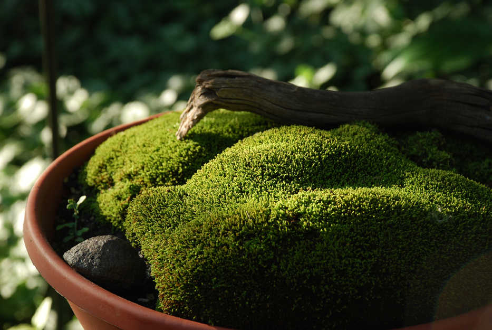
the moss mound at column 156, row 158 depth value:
19.2 inches
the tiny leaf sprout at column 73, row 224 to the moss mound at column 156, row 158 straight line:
3.0 inches
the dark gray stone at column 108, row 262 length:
2.0 inches
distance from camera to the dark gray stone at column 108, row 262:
16.5 inches
